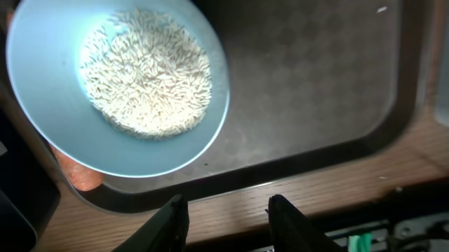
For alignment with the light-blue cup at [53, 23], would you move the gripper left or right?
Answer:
left
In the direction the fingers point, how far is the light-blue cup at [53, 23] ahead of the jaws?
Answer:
0.070m
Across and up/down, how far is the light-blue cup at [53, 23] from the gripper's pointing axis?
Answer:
0.098m left, 0.069m up
